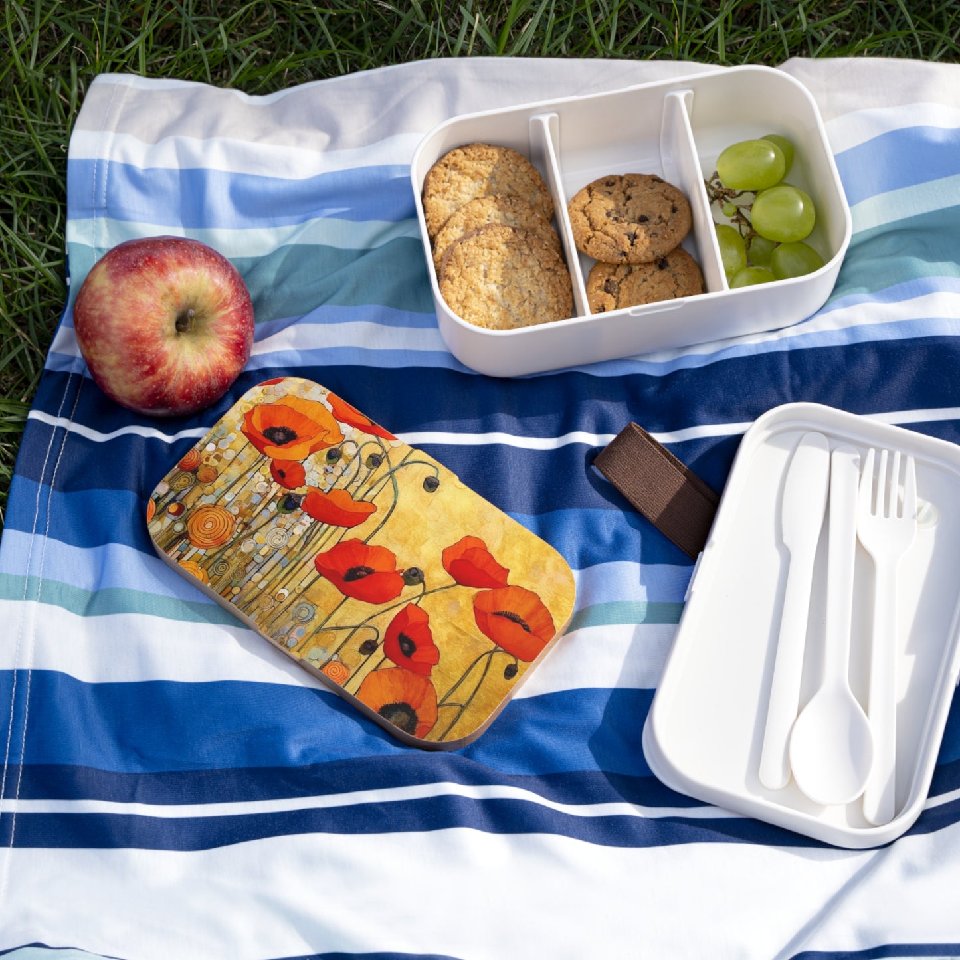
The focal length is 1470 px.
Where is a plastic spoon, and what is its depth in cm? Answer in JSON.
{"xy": [833, 702], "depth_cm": 57.1}
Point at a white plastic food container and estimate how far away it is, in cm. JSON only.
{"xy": [679, 159], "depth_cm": 64.2}
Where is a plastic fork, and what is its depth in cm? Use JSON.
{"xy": [885, 553], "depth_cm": 58.9}
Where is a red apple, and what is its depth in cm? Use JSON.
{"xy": [163, 325], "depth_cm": 60.8}
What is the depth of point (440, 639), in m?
0.60
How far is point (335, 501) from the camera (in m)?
0.62
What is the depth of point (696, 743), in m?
0.58
